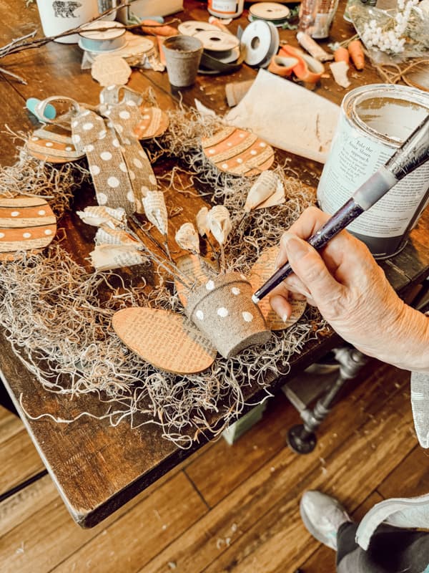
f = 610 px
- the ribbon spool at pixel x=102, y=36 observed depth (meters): 1.005
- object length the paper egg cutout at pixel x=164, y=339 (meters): 0.120
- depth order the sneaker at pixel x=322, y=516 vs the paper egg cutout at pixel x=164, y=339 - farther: sneaker
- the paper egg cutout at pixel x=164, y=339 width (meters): 0.061
